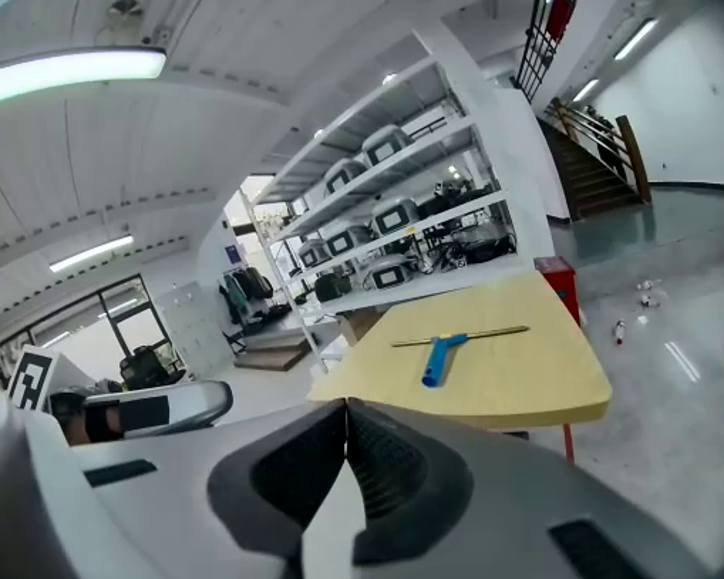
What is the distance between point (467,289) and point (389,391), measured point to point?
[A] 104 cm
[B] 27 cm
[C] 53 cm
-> [C] 53 cm
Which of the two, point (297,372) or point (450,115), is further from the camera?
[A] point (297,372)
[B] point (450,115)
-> [A] point (297,372)
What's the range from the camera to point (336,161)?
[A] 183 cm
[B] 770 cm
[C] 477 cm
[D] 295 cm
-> [A] 183 cm
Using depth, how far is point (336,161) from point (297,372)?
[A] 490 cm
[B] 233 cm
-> [B] 233 cm
